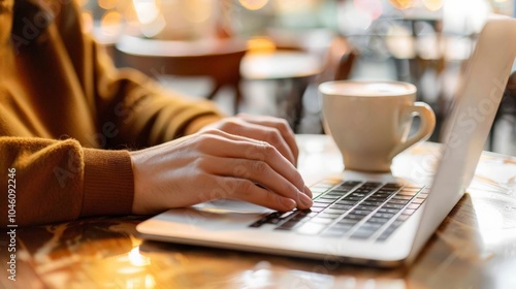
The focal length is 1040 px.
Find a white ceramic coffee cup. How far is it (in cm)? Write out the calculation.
Location: (373, 121)
Opposite edges: (323, 114), (432, 129)
Size in pixels = √((432 - 323)² + (129 - 114)²) = 110 px
True size ≈ 12.9 cm
Distance from the camera = focal length · true size / size in pixels = 1040 · 12.9 / 110 = 122.0 cm
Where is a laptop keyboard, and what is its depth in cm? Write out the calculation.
Location: (351, 211)
Opposite edges: (250, 225), (423, 200)
Size in pixels = √((423 - 250)² + (225 - 200)²) = 175 px
True size ≈ 17.2 cm
Distance from the camera = focal length · true size / size in pixels = 1040 · 17.2 / 175 = 102.2 cm
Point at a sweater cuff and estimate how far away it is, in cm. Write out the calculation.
Location: (107, 183)
Opposite edges: (106, 214), (108, 151)
Size in pixels = √((108 - 106)² + (214 - 151)²) = 63 px
True size ≈ 6.4 cm
Distance from the camera = focal length · true size / size in pixels = 1040 · 6.4 / 63 = 105.7 cm
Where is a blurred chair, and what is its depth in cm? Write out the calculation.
Location: (188, 60)
Opposite edges: (116, 46), (239, 68)
Size in pixels = √((239 - 116)² + (68 - 46)²) = 125 px
True size ≈ 39.5 cm
Distance from the camera = focal length · true size / size in pixels = 1040 · 39.5 / 125 = 328.6 cm
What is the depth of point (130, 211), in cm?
106.9
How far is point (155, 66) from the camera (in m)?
3.143
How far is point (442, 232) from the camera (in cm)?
99.1
